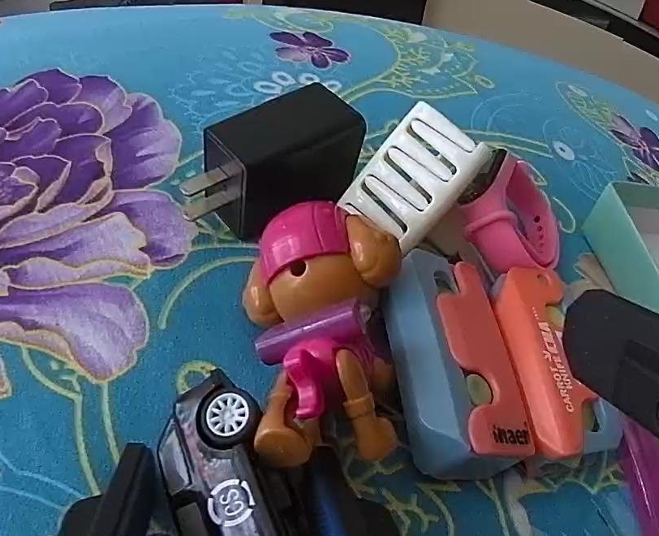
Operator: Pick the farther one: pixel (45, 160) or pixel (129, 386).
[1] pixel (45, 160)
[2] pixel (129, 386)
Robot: [1]
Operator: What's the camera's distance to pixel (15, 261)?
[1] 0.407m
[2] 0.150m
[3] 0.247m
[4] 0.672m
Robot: [2]
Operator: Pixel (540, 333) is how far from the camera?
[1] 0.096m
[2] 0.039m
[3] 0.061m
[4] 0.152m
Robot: [4]
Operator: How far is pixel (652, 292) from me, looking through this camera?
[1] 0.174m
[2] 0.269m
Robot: [1]
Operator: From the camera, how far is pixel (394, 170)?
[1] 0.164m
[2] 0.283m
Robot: [1]
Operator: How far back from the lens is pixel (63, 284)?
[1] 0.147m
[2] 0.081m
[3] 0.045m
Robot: [1]
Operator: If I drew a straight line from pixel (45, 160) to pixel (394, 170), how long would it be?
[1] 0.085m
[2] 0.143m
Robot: [2]
